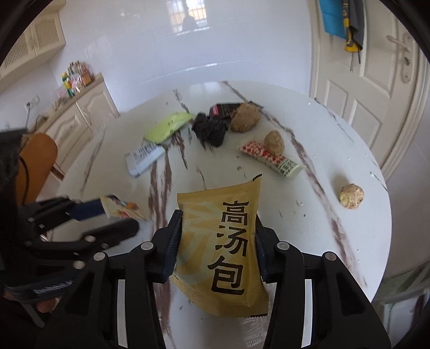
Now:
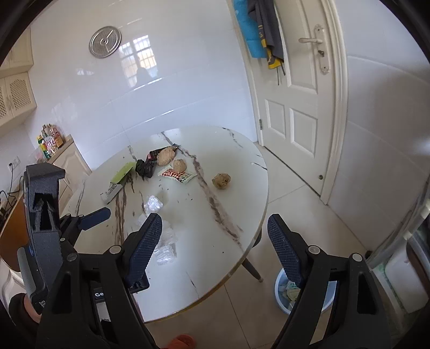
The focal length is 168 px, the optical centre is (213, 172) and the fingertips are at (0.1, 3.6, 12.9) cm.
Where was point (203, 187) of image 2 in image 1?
[320, 197]
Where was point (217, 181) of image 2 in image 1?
[352, 198]
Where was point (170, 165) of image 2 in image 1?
[254, 135]
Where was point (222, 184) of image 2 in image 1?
[355, 204]
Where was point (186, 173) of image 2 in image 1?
[288, 159]
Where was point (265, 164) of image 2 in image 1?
[383, 181]
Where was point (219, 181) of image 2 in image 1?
[355, 199]
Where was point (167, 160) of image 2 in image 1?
[249, 125]
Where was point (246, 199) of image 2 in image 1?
[374, 236]
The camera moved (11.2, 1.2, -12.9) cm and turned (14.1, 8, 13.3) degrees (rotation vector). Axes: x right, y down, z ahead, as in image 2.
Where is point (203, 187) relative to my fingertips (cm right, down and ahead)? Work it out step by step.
Match in image 1: (320, 197)
Lens distortion: too large to triangulate
Depth by eye ≈ 28.0 cm
Right of the camera = (x − centre x) × depth ÷ focal length = (203 − 213) × 28.0 ÷ 168 = -1.7 cm
Down from the camera = (y − centre y) × depth ÷ focal length = (187 − 172) × 28.0 ÷ 168 = 2.5 cm
Offset = (right, down, depth) − fingertips = (-1.7, 2.5, 28.0) − (0.1, 3.6, 12.9) = (-1.8, -1.1, 15.1) cm
Would the fingertips close on that exact spot? no
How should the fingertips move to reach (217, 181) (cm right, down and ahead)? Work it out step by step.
Match in image 1: (352, 198)
Lens distortion: too large to triangulate
Depth by eye ≈ 25.8 cm
Right of the camera = (x − centre x) × depth ÷ focal length = (217 − 213) × 25.8 ÷ 168 = 0.6 cm
Down from the camera = (y − centre y) × depth ÷ focal length = (181 − 172) × 25.8 ÷ 168 = 1.4 cm
Offset = (right, down, depth) − fingertips = (0.6, 1.4, 25.8) − (0.1, 3.6, 12.9) = (0.5, -2.2, 12.9) cm
Would the fingertips close on that exact spot? no
